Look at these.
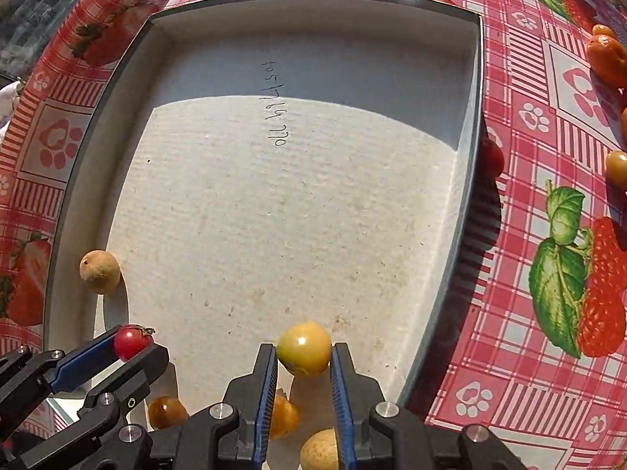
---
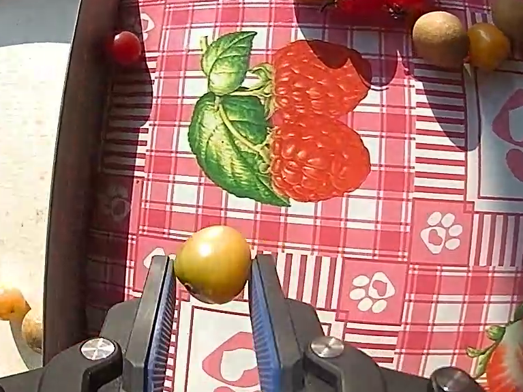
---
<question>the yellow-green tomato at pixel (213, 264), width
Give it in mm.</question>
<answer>21mm</answer>
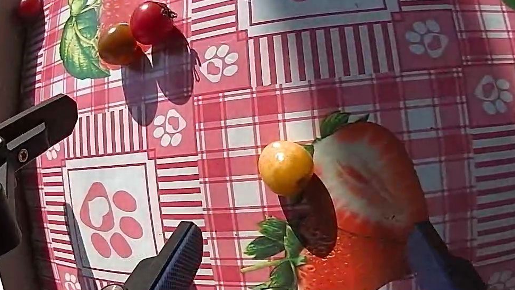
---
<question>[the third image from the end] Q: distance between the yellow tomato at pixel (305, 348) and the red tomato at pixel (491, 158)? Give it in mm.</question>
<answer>108mm</answer>
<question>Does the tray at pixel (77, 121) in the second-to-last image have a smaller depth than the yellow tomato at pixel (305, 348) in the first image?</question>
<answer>No</answer>
